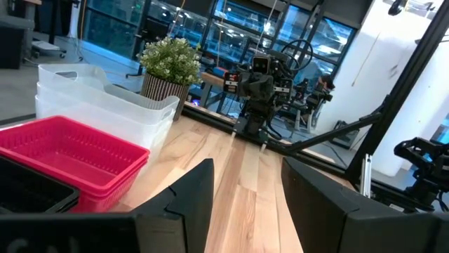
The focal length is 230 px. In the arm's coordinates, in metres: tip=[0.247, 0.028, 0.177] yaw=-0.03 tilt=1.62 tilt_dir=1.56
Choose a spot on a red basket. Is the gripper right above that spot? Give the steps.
Red basket: pixel (88, 158)
Spot straight below the gripper: below the image
Offset right in the image ≈ -0.188 m
Offset up in the image ≈ 0.244 m
Image right, in the arm's axes = (cos(yaw), sin(yaw)) = (cos(-0.03), sin(-0.03)) = (1.000, -0.030)
Image up, in the arm's axes = (-sin(yaw), cos(yaw)) = (0.030, 1.000)
Move = offset right × image right + offset up × image up = -0.188 × (1.000, -0.030) + 0.244 × (0.030, 1.000) = (-0.181, 0.250) m
Goal = tip + move = (0.247, 0.028) + (-0.181, 0.250) = (0.066, 0.278) m
Distance to move = √((-0.181)² + 0.250²) = 0.309 m
Lined up (within 0.02 m)? 0.309 ≥ 0.02, so no
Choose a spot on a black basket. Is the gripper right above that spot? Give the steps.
Black basket: pixel (33, 193)
Spot straight below the gripper: below the image
Offset right in the image ≈ -0.170 m
Offset up in the image ≈ 0.106 m
Image right, in the arm's axes = (cos(yaw), sin(yaw)) = (cos(-0.03), sin(-0.03)) = (1.000, -0.030)
Image up, in the arm's axes = (-sin(yaw), cos(yaw)) = (0.030, 1.000)
Move = offset right × image right + offset up × image up = -0.170 × (1.000, -0.030) + 0.106 × (0.030, 1.000) = (-0.167, 0.111) m
Goal = tip + move = (0.247, 0.028) + (-0.167, 0.111) = (0.080, 0.139) m
Distance to move = √((-0.167)² + 0.111²) = 0.201 m
Lined up (within 0.02 m)? 0.201 ≥ 0.02, so no
